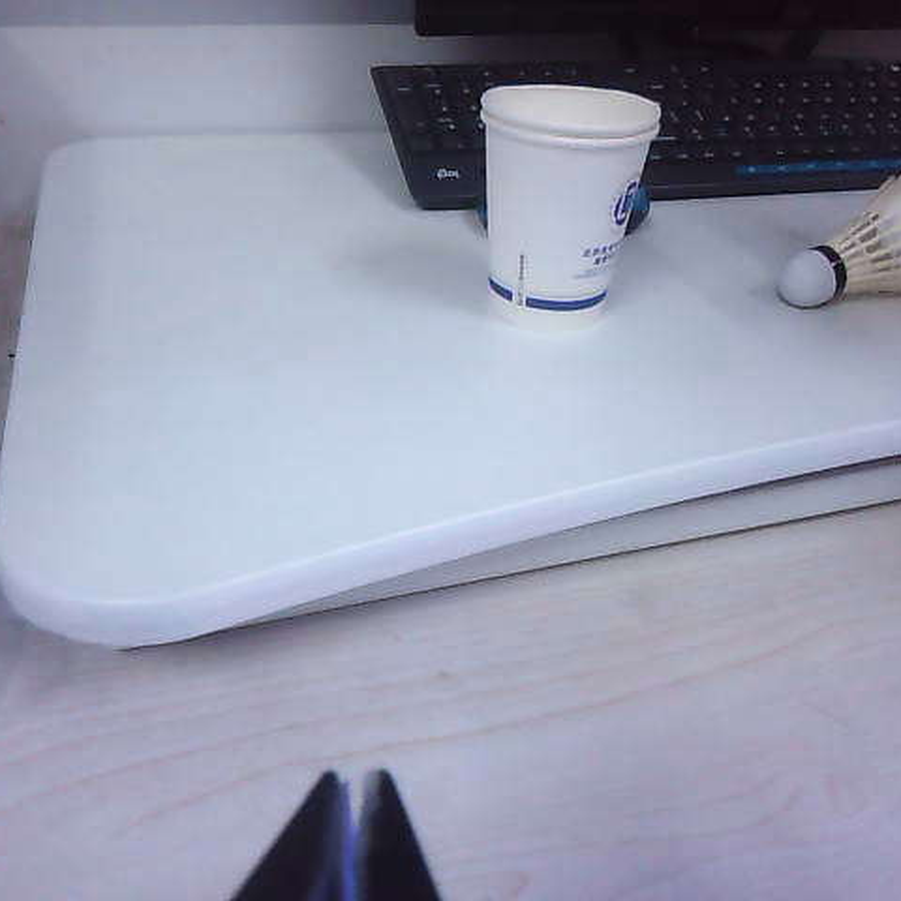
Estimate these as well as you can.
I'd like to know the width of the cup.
about 61 millimetres

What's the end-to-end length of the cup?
about 103 millimetres

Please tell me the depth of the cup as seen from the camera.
about 332 millimetres

